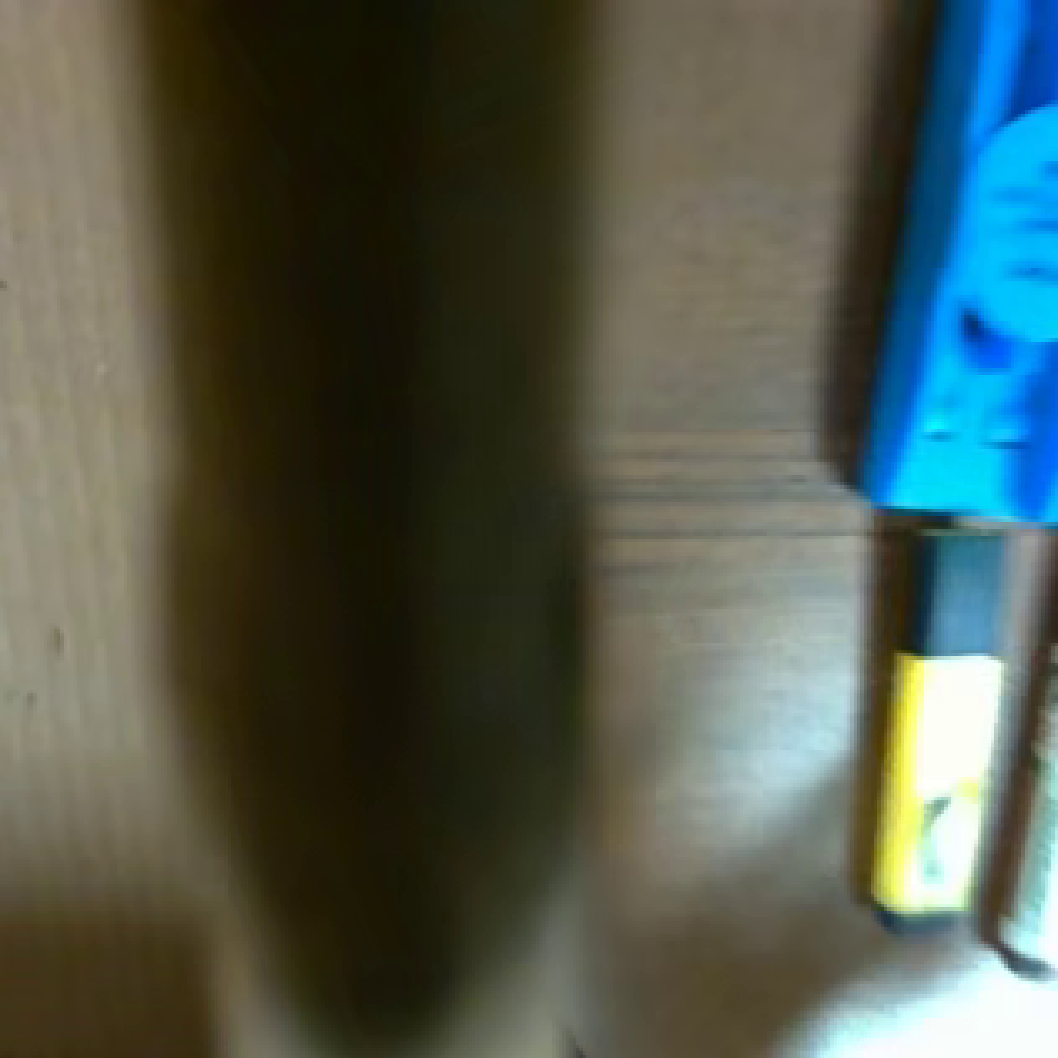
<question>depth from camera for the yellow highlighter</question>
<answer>Estimated at 11.5 in.</answer>
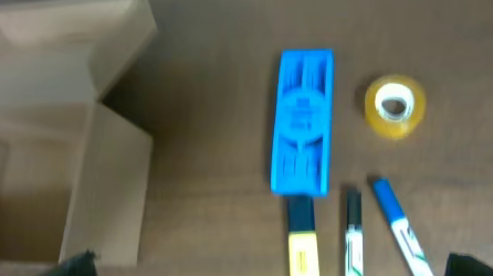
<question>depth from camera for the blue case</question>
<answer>Estimated at 13.6 in.</answer>
